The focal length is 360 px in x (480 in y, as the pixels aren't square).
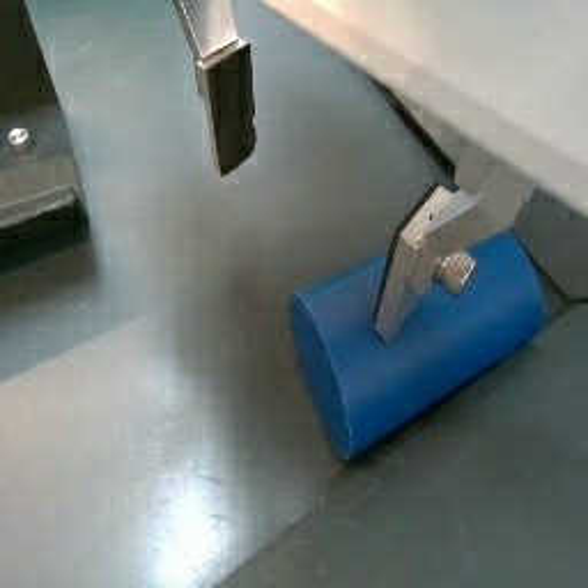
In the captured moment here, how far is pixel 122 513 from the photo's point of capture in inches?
5.06

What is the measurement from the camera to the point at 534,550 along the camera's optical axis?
9.2 cm

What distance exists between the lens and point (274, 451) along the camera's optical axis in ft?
0.470

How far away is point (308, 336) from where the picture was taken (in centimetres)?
13.9

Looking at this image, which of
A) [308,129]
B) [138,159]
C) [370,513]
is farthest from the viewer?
[308,129]

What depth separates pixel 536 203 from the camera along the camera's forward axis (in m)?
0.191

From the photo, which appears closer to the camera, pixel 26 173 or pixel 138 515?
pixel 138 515

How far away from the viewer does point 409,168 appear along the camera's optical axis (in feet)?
0.746

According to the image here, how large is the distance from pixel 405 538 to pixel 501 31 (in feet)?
0.322

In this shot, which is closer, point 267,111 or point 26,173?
point 26,173

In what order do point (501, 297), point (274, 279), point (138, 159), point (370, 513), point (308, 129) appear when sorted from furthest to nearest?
1. point (308, 129)
2. point (138, 159)
3. point (274, 279)
4. point (501, 297)
5. point (370, 513)

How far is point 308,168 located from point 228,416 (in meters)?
0.124

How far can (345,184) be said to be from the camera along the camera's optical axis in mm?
215

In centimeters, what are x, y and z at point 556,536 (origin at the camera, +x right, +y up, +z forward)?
(7.0, -4.7, 9.3)

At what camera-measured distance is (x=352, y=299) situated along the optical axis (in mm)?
135

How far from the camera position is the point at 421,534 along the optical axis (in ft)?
0.342

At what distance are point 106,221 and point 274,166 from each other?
0.096 metres

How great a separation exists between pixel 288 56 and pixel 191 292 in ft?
0.576

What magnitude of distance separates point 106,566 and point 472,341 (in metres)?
0.146

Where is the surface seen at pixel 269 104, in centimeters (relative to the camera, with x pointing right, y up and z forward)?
(-1.2, 9.7, 24.4)

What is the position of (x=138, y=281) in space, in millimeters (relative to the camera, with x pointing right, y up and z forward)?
(-71, 5, 172)

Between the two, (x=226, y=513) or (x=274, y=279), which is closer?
(x=226, y=513)

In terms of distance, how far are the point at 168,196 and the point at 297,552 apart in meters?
0.150
